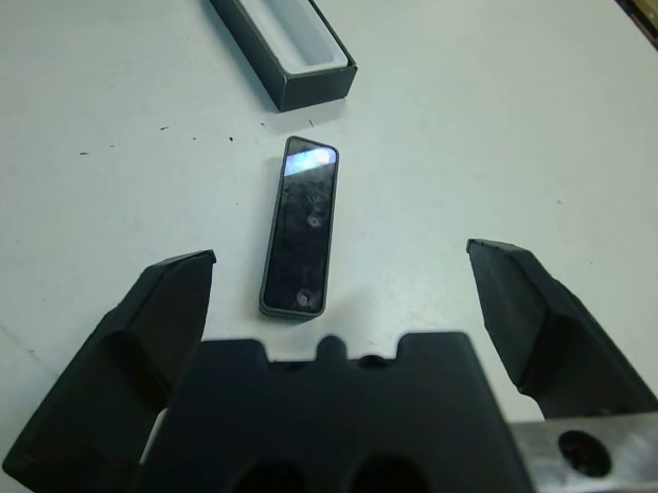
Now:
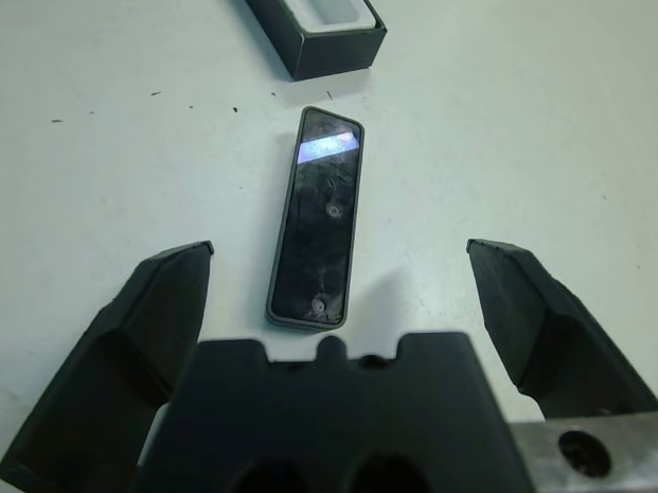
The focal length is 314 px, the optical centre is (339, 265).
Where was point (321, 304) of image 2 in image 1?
[304, 297]
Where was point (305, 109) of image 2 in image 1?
[289, 138]
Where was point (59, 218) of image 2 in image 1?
[87, 233]
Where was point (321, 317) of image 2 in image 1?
[304, 307]
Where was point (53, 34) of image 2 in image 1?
[75, 79]
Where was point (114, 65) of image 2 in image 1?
[128, 104]
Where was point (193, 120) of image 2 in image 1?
[195, 149]
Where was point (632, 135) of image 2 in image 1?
[588, 146]
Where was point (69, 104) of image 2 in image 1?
[92, 138]
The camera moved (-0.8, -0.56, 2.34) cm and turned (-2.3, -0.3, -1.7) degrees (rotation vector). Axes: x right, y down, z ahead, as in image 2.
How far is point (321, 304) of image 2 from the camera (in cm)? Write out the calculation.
Same point in image 1: (304, 297)
Lens distortion: small
Without the rotation = (304, 297) rotated by (2.3, 0.3, 1.7) degrees = (305, 283)
Parallax in y = 283 - 304 = -21 px
Pixels from centre = 283 - 265 = 18 px
Depth = (focal length · move down - pixels from centre · move ahead) / parallax = (314 · (-0.56) - 18 · 2.34) / (-21) = (-175.84 - 42.12) / (-21) = -217.96 / (-21) = 10.4 cm
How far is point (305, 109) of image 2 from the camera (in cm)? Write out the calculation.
Same point in image 1: (289, 138)
Lens distortion: small
Without the rotation = (289, 138) rotated by (2.3, 0.3, 1.7) degrees = (294, 122)
Parallax in y = 122 - 109 = 13 px
Pixels from centre = 122 - 265 = -143 px
Depth = (focal length · move down - pixels from centre · move ahead) / parallax = (314 · (-0.56) - (-143) · 2.34) / 13 = (-175.84 - (-334.62)) / 13 = 158.78 / 13 = 12.2 cm
